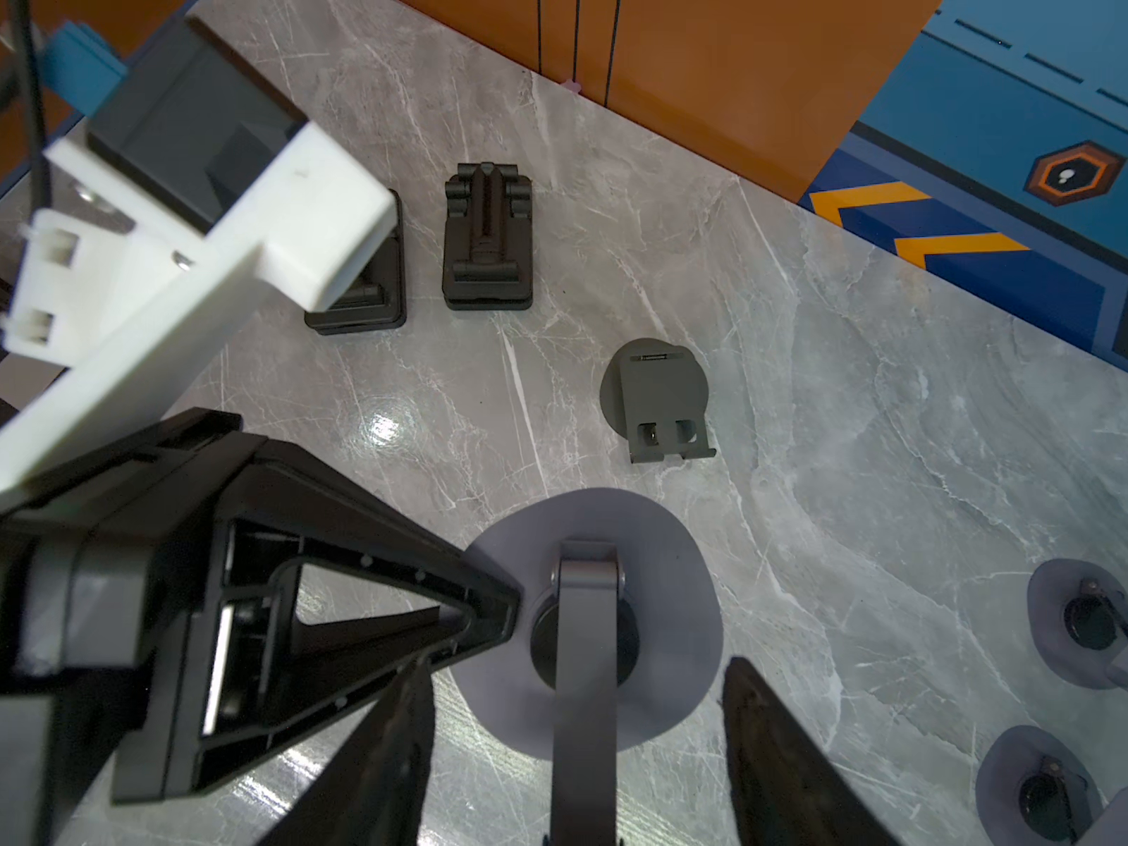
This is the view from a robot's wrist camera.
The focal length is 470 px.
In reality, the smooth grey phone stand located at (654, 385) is 8.1 centimeters wide.
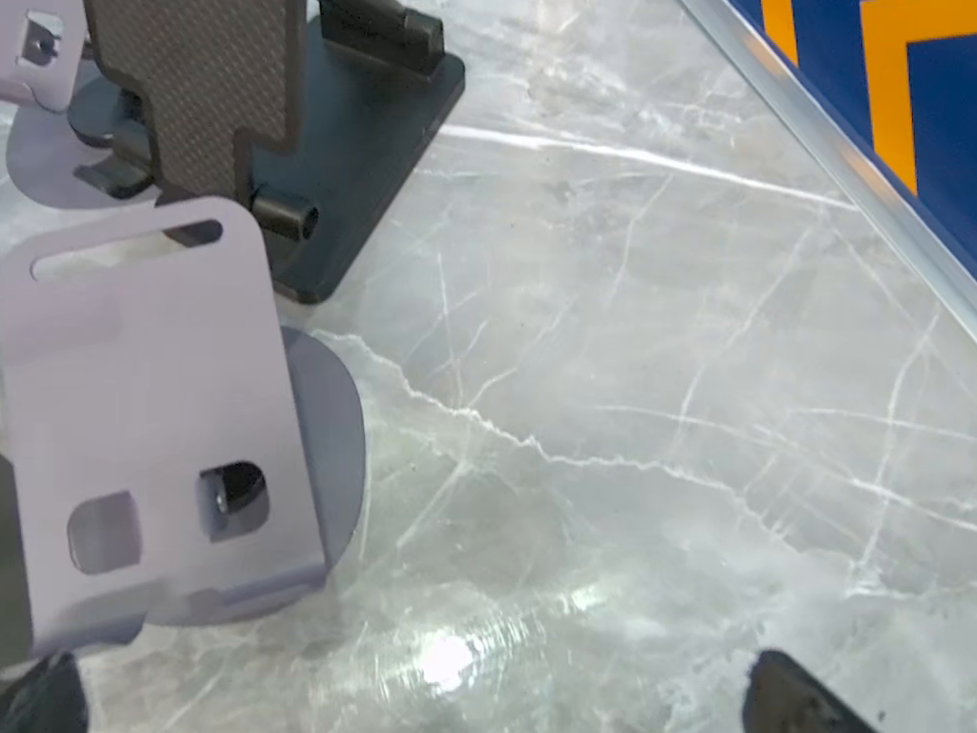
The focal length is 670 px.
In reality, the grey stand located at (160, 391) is 9.2 centimeters wide.
